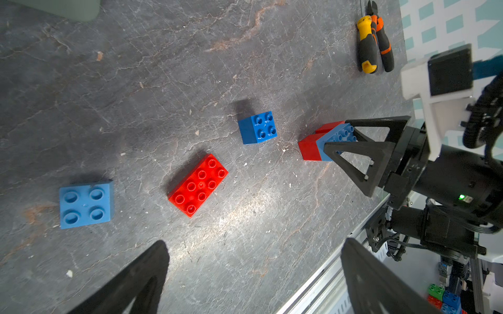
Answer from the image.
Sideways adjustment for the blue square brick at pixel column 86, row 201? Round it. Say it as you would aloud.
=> fourteen centimetres to the left
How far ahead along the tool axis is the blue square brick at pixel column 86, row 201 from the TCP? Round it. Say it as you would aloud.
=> five centimetres
